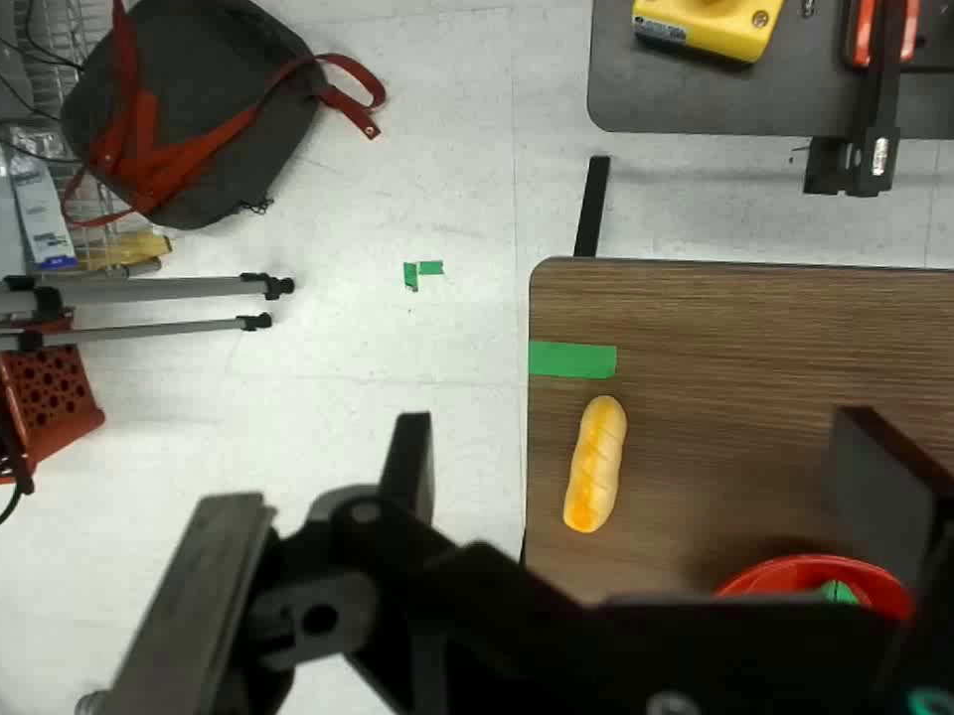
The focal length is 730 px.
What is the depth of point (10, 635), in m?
1.771
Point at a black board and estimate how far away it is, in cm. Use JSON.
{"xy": [712, 98], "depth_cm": 44.5}
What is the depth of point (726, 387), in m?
0.489
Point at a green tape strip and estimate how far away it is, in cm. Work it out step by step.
Position in the image: (572, 360)
Edge pixels: (529, 358), (616, 363)
Span in pixels = √((616 - 529)² + (363 - 358)²) = 87 px
Actual span ≈ 6.1 cm
Depth = focal length × actual span / span in pixels = 730 × 6.1 / 87 = 51.2 cm
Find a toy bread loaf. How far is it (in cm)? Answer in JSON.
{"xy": [596, 463], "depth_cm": 48.7}
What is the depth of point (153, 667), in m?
0.079
